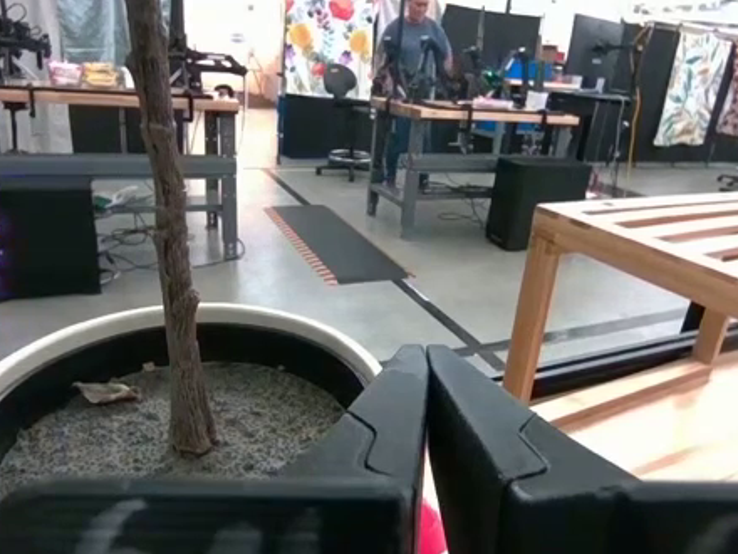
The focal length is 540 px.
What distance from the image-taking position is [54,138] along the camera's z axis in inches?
128.60

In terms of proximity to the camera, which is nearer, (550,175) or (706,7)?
(550,175)

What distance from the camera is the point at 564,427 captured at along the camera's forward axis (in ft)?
1.342

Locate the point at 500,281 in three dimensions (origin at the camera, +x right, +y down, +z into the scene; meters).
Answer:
(0.757, 0.024, 3.103)

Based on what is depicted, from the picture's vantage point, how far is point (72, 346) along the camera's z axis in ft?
0.948

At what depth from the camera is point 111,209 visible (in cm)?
298.0

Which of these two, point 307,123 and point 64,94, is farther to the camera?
point 307,123

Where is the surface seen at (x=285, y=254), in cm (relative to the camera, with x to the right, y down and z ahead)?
(-48.7, -13.4, 322.7)

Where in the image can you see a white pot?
[160,408]

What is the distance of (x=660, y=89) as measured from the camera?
5160 mm

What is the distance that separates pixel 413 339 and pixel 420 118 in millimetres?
1521

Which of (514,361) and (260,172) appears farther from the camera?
(260,172)

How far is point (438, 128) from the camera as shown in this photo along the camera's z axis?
3636 millimetres

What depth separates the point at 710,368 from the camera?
505 mm

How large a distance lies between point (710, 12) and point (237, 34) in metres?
4.263

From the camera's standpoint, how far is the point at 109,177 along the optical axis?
272.8 cm

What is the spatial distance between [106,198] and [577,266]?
2815mm

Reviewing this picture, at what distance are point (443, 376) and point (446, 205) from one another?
4520 mm
